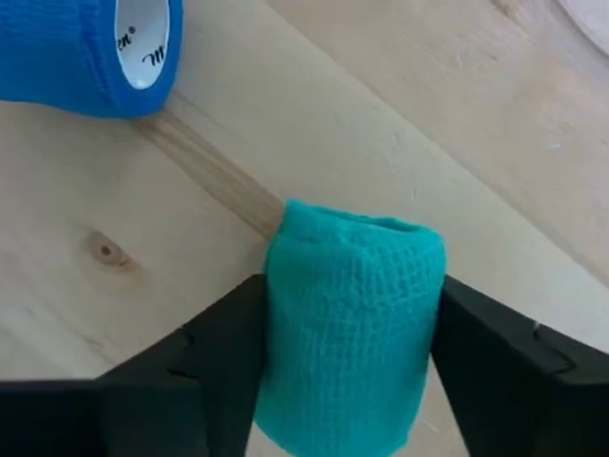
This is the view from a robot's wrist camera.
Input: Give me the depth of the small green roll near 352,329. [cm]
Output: 8.9 cm
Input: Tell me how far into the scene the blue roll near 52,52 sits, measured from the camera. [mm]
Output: 92 mm
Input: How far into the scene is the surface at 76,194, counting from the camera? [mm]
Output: 130 mm
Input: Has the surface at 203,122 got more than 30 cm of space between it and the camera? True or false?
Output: false
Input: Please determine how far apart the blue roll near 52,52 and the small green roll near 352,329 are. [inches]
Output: 3.5 in
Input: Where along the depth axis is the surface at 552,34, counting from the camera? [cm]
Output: 12.3 cm
